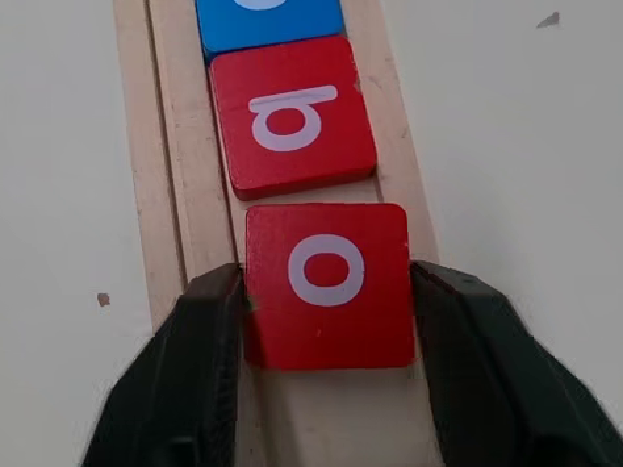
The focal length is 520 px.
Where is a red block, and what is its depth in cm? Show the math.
Position in the image: (329, 291)
Edge pixels: (330, 204), (330, 368)
Size in pixels = 368 - 204 = 164 px
Real size ≈ 3.0 cm
Depth = focal length × real size / size in pixels = 520 × 3.0 / 164 = 9.5 cm
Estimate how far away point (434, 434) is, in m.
0.10
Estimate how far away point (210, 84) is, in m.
0.11
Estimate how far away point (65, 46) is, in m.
0.13
